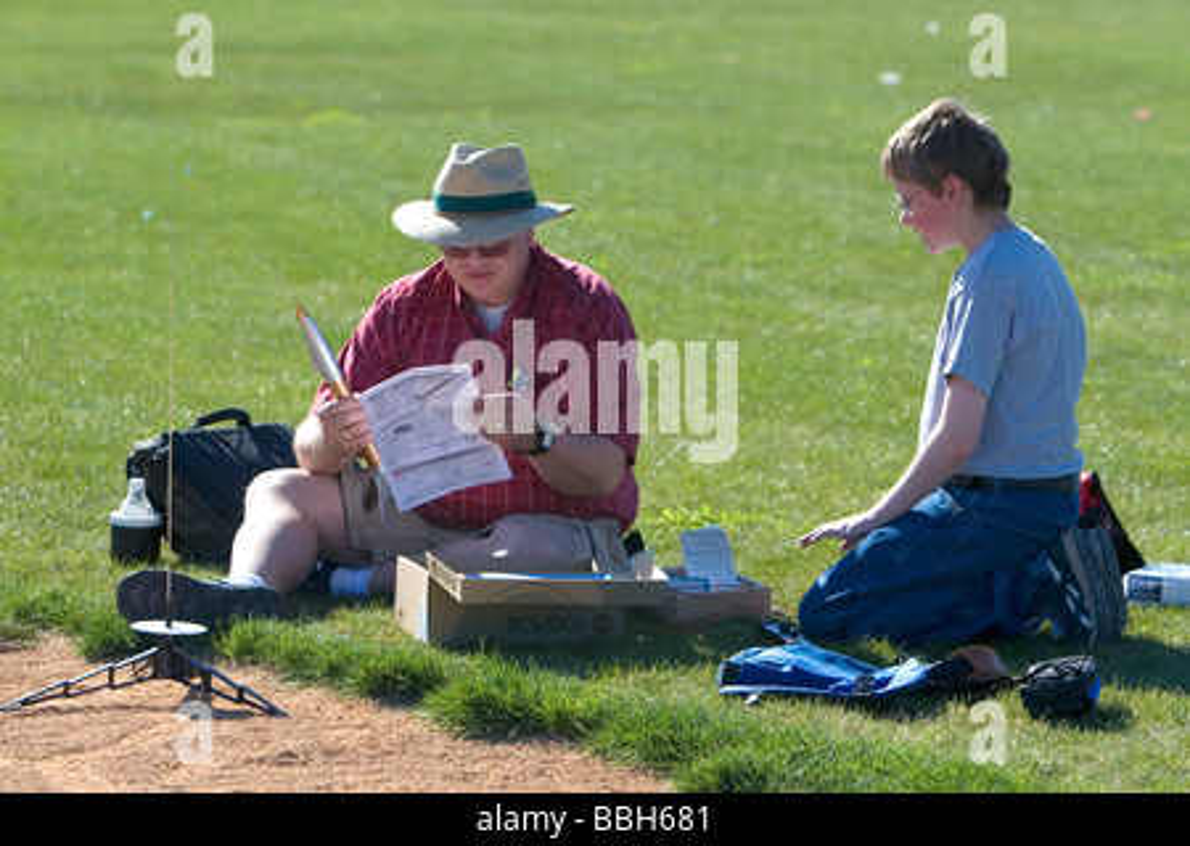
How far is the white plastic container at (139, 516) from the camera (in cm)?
1457.0
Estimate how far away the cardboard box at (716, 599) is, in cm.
1341.4
